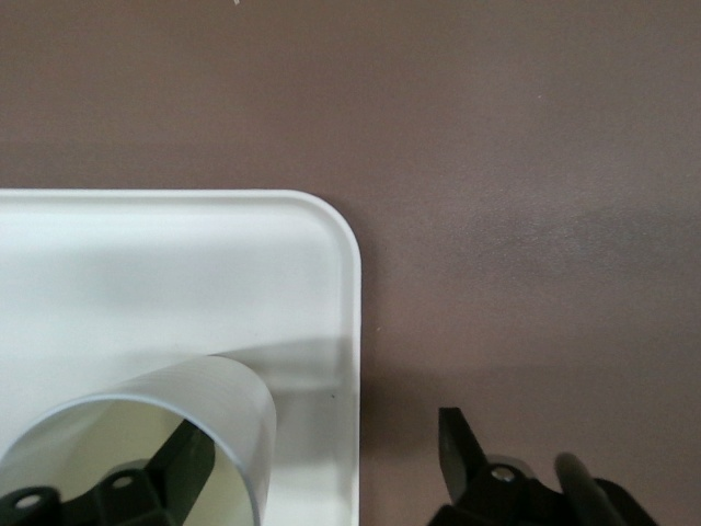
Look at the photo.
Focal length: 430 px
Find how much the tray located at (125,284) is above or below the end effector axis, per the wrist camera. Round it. up: 2 inches
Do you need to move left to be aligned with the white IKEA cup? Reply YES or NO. YES
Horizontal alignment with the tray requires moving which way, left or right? left
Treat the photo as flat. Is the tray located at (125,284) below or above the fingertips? above
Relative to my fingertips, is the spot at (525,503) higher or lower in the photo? lower
